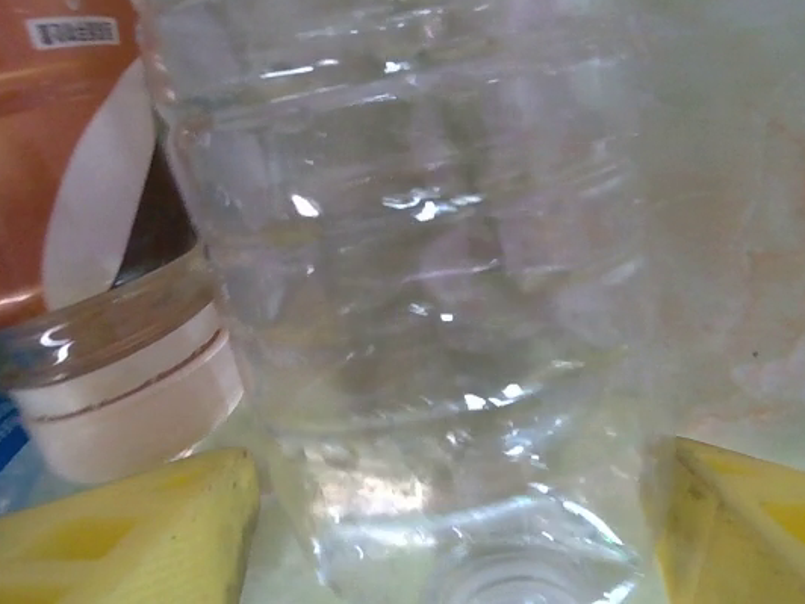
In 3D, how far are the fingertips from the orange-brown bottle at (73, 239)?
Approximately 6.4 cm.
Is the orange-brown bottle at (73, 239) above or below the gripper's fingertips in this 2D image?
Above.
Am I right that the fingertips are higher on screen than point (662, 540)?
Yes.
